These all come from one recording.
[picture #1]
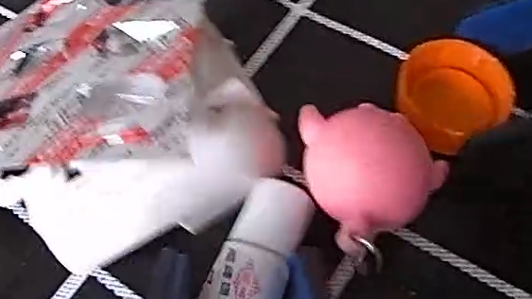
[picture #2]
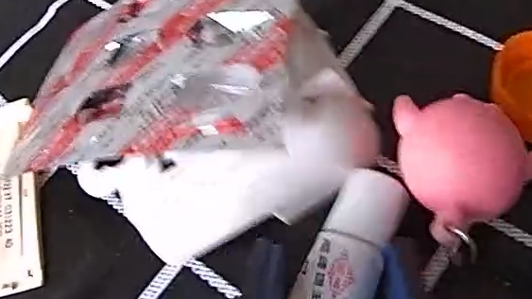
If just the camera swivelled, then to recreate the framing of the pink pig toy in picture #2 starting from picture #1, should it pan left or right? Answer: Left.
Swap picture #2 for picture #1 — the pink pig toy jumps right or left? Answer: Left.
